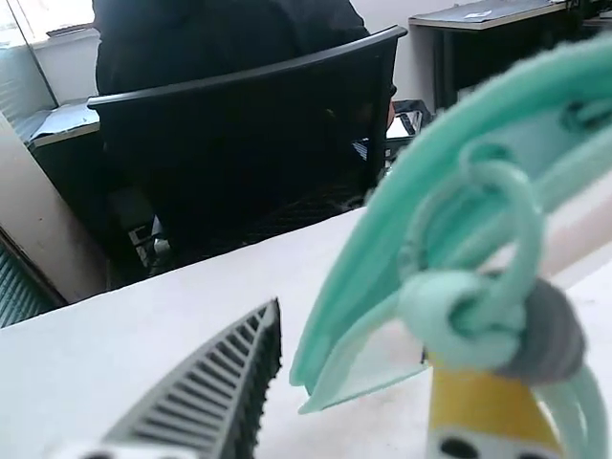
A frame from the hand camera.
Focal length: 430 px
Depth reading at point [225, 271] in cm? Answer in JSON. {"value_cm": 52.5}
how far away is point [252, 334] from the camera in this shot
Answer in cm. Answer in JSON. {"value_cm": 11.1}
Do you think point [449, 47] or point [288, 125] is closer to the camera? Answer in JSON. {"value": "point [288, 125]"}
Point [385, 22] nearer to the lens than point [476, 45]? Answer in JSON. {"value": false}
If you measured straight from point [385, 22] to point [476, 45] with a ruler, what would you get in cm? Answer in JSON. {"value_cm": 60.8}
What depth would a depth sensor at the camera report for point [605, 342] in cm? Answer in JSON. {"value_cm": 32.5}
